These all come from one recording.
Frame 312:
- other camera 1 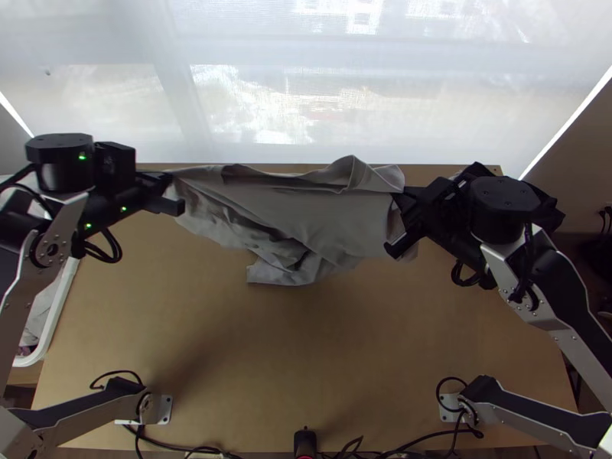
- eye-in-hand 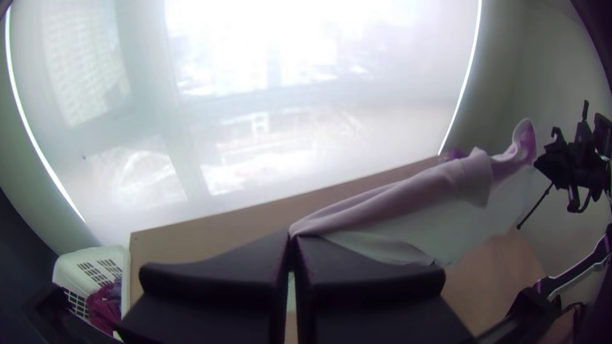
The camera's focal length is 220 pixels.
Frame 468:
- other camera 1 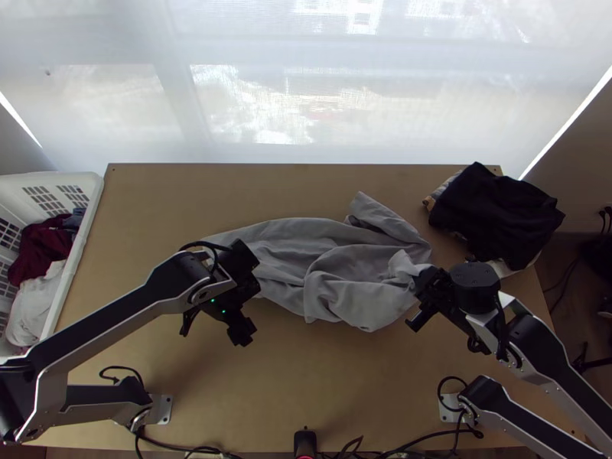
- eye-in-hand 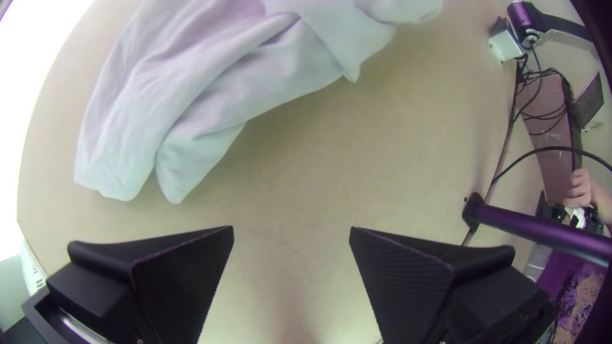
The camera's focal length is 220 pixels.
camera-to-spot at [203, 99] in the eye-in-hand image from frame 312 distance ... 550 millimeters
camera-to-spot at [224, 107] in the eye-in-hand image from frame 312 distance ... 587 millimeters
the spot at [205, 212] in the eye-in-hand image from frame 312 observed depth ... 828 millimeters
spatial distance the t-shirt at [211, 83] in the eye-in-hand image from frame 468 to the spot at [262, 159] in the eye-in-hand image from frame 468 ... 88 millimeters
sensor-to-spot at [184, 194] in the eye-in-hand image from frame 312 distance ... 741 millimeters
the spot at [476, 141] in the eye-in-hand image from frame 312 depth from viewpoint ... 912 millimeters
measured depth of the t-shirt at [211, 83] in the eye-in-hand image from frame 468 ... 160 millimeters
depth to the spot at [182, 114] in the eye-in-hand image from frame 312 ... 555 millimeters
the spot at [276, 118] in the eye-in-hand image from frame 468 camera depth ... 211 millimeters
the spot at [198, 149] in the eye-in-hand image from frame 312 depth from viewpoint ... 643 millimeters
